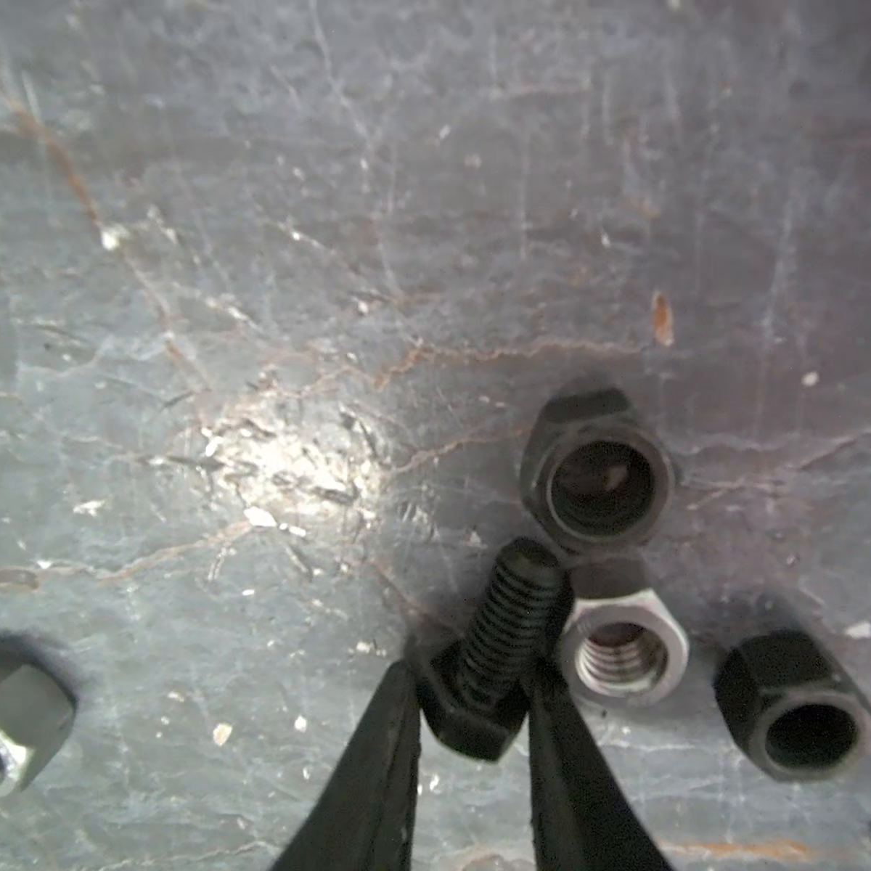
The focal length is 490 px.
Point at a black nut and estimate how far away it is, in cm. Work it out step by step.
Position in the image: (798, 715)
Edges: (738, 745), (843, 669)
Apparent size = √((843 - 738)² + (745 - 669)²) = 130 px
Actual size ≈ 2.1 cm
Distance = focal length · actual size / apparent size = 490 · 2.1 / 130 = 7.9 cm
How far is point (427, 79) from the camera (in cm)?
6.6
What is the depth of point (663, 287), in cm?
7.2
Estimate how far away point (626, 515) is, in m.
0.073
